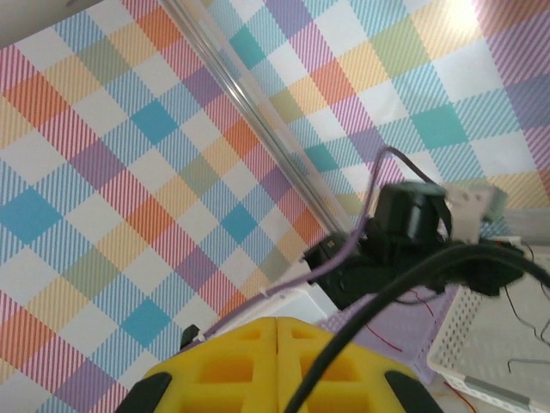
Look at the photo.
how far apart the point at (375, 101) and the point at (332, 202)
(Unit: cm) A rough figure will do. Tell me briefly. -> About 41 cm, straight-line.
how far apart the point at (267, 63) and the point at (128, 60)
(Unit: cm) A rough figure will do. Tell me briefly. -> About 34 cm, straight-line.
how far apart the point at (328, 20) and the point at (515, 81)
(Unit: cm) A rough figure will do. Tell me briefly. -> About 35 cm, straight-line.
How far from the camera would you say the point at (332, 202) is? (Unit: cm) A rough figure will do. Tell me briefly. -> It's 107 cm away.
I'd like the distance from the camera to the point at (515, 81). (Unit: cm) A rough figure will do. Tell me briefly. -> Around 53 cm.
